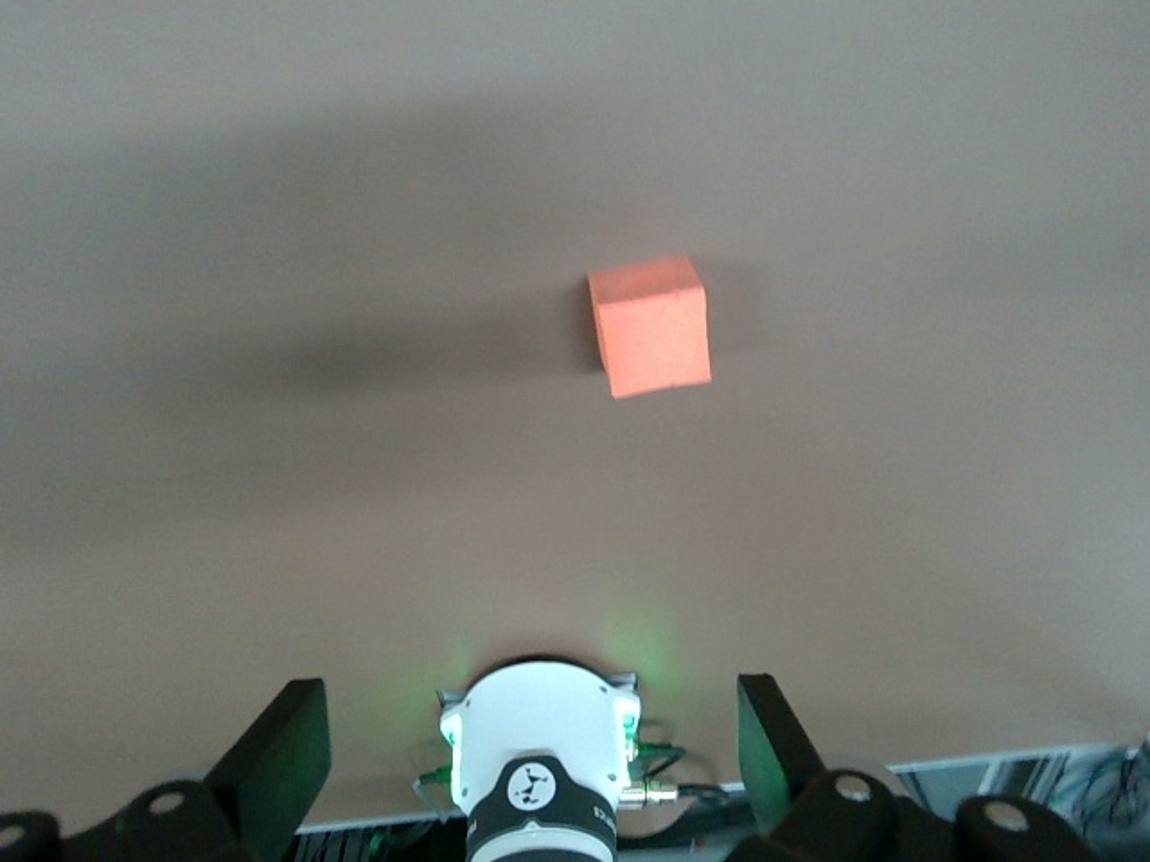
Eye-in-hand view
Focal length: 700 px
(1) How broad is the orange block near (651, 324)? Answer in cm. No need to be exact.
Solution: Approx. 7 centimetres.
